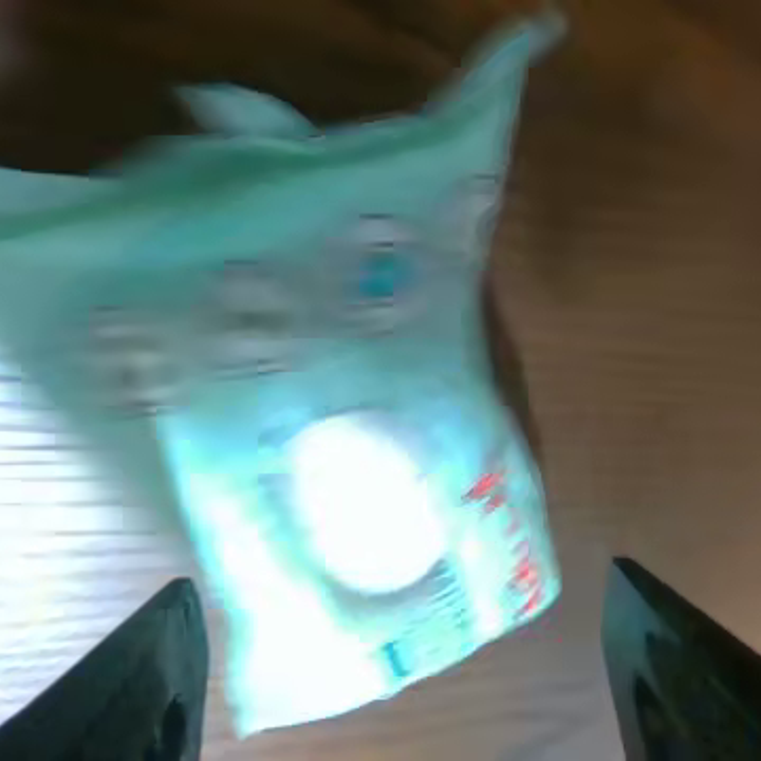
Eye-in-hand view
* **measured fingertip distance to the teal tissue pack:** 51mm
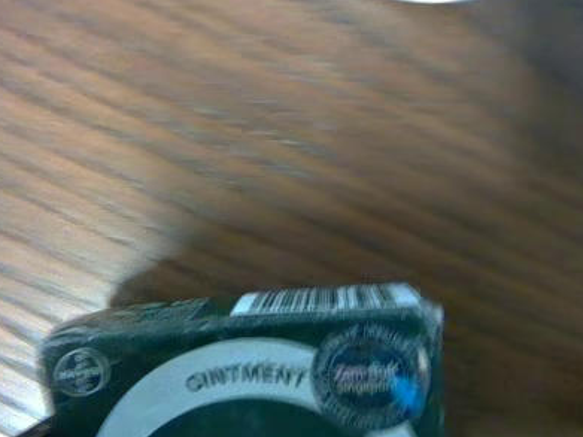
* **measured fingertip distance to the green packet:** 29mm
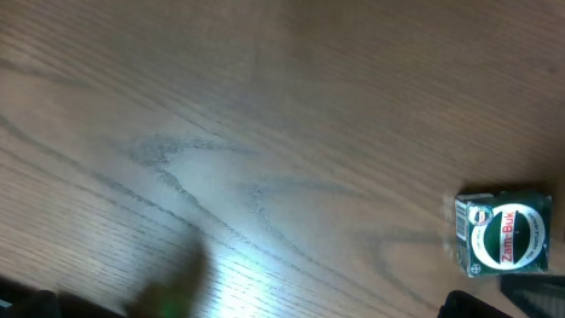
* **measured fingertip distance to the box at (502, 219):** 292mm
